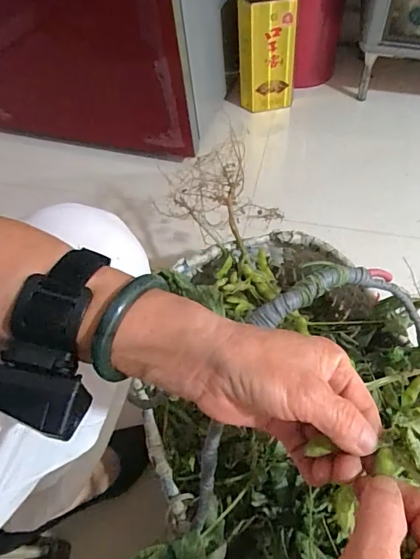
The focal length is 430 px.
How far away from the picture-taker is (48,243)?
0.280m

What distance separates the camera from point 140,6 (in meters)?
0.912

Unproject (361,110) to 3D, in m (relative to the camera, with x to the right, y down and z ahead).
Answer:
(0.432, -0.478, 1.139)

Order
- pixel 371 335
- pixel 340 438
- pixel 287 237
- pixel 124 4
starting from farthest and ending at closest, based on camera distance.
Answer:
pixel 124 4, pixel 287 237, pixel 371 335, pixel 340 438

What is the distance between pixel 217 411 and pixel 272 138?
3.483ft

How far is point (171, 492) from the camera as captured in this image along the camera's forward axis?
20.11 inches

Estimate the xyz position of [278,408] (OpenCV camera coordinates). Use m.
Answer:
(0.039, 0.069, 0.234)

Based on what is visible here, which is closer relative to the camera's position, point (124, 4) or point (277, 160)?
point (124, 4)

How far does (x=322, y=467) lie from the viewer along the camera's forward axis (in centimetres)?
25.2

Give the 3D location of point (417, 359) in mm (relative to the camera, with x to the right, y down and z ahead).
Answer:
(239, 91, 468)

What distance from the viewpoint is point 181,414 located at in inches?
25.33

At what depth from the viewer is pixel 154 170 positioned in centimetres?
103.0

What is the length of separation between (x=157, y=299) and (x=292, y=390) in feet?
0.311

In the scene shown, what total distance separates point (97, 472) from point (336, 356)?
0.469 m

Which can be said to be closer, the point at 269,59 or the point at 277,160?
the point at 269,59

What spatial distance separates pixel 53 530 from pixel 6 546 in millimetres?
95

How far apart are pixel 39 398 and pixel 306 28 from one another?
1.174 metres

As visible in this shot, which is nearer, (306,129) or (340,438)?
(340,438)

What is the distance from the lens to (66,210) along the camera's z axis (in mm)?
357

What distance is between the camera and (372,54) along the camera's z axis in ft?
3.324

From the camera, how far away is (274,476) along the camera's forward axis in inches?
19.30

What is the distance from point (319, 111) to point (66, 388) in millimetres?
1120

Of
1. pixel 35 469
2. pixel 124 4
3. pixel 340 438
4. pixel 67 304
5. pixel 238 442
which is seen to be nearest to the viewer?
pixel 340 438
